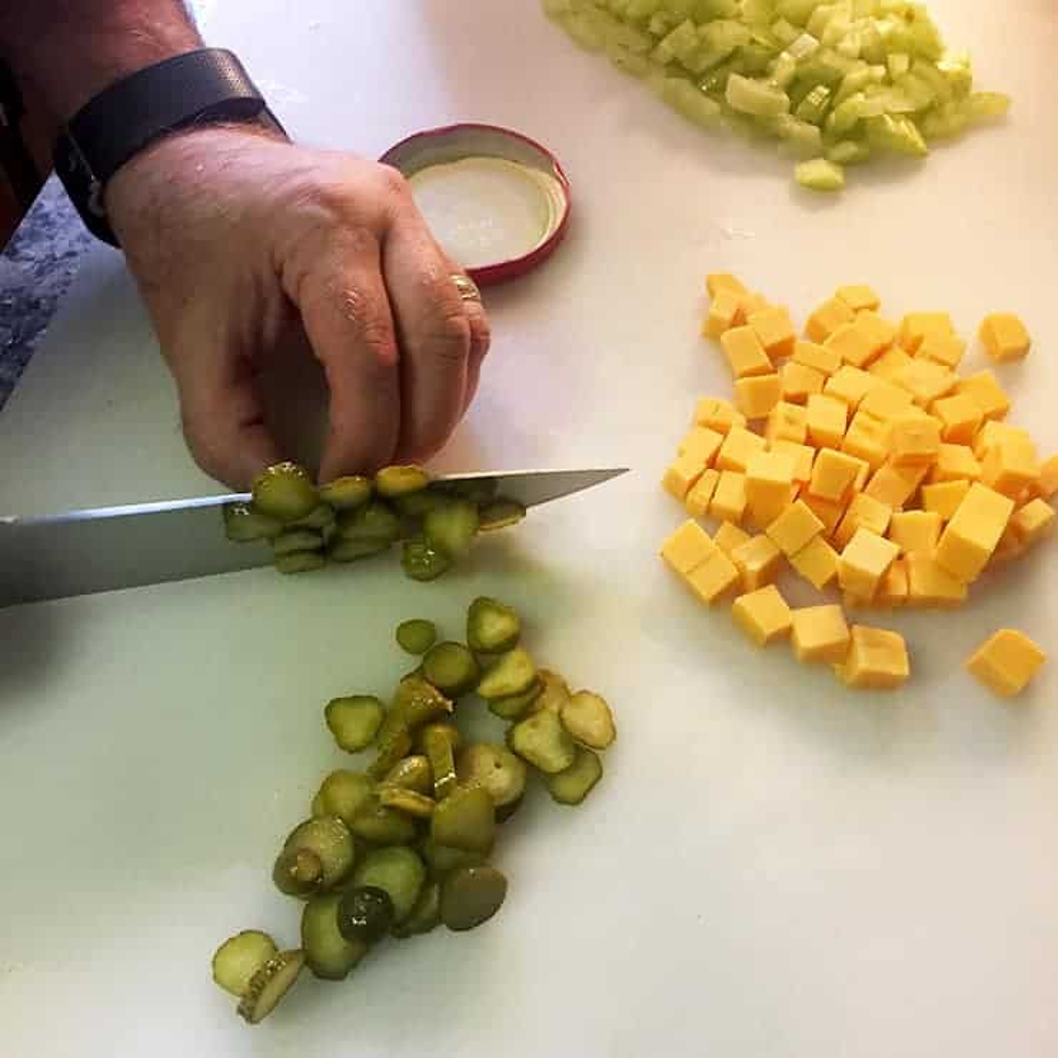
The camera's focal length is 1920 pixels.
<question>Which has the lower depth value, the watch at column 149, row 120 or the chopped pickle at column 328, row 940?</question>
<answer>The chopped pickle</answer>
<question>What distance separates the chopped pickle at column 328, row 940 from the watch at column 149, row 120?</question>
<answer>0.301 m</answer>
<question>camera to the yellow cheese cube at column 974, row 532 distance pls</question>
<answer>0.596 m</answer>
